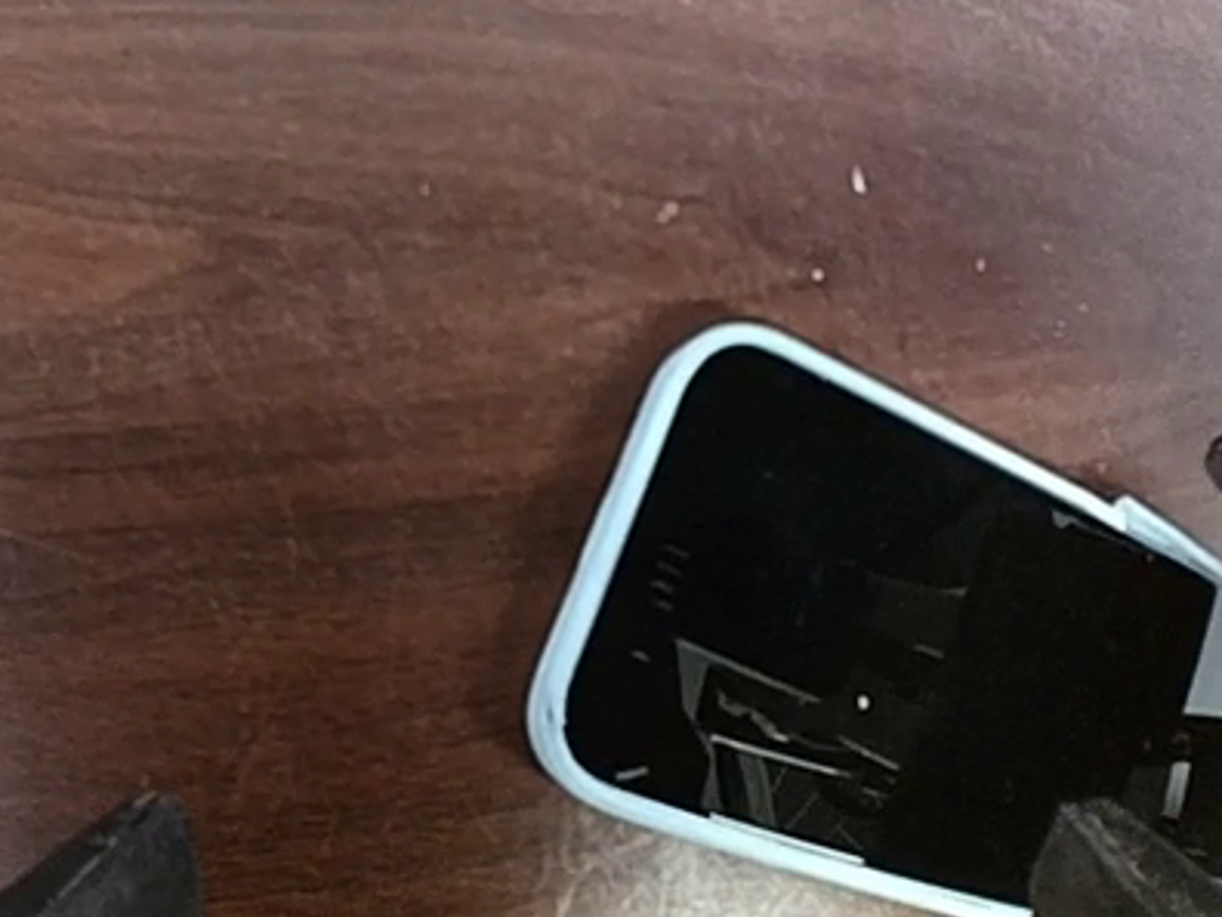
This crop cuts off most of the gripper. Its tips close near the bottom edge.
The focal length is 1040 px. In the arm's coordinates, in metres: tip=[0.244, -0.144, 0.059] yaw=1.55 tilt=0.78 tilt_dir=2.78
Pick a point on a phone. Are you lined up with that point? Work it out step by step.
Phone: at (853, 637)
Spot straight below the gripper: (509, 802)
Gap right in the picture: about 0.051 m
Gap up in the picture: about 0.024 m
Picture right, in the arm's axes = (cos(yaw), sin(yaw)) = (cos(1.55), sin(1.55)) = (0.021, 1.000)
Picture up, in the arm's axes = (-sin(yaw), cos(yaw)) = (-1.000, 0.021)
Move = gap right * picture right + gap up * picture up = 0.051 * (0.021, 1.000) + 0.024 * (-1.000, 0.021) = (-0.023, 0.052) m
Goal = tip + move = (0.244, -0.144) + (-0.023, 0.052) = (0.221, -0.092) m
Distance to move = sqrt((-0.023)^2 + 0.052^2) = 0.057 m
Lined up (within 0.02 m)? 0.057 >= 0.02, so no
